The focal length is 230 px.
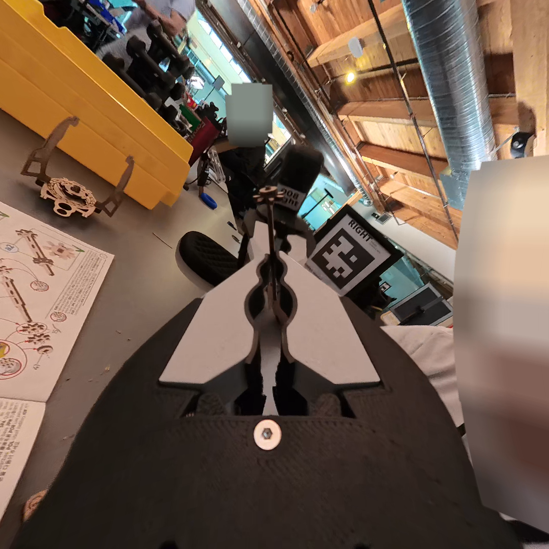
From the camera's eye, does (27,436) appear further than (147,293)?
No

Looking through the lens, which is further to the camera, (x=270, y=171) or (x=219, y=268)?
(x=270, y=171)

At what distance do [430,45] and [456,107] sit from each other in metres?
0.596

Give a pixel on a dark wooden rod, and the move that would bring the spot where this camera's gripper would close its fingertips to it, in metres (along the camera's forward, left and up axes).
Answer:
(271, 237), offset (-0.008, 0.001, 0.009)

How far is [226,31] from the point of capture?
188.56 inches

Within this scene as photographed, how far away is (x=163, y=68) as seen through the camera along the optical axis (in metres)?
0.870

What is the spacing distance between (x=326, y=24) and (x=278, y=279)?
599.4cm

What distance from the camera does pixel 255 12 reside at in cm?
416.0

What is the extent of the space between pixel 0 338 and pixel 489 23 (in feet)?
13.098

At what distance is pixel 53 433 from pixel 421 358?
0.438m

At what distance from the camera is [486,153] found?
2.455 meters

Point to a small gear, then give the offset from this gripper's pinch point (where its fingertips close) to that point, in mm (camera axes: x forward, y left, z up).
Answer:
(268, 194), offset (-27, 2, 29)

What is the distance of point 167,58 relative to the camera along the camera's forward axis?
0.844m

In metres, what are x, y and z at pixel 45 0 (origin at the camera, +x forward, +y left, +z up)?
(2.710, 2.700, 3.222)

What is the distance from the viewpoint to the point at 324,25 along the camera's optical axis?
4.128 metres

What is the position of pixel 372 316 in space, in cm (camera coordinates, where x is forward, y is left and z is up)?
(167.4, -71.4, -30.9)

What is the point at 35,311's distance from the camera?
15.4 centimetres

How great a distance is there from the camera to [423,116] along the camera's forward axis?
3323 millimetres

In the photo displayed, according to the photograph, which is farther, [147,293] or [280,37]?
[280,37]
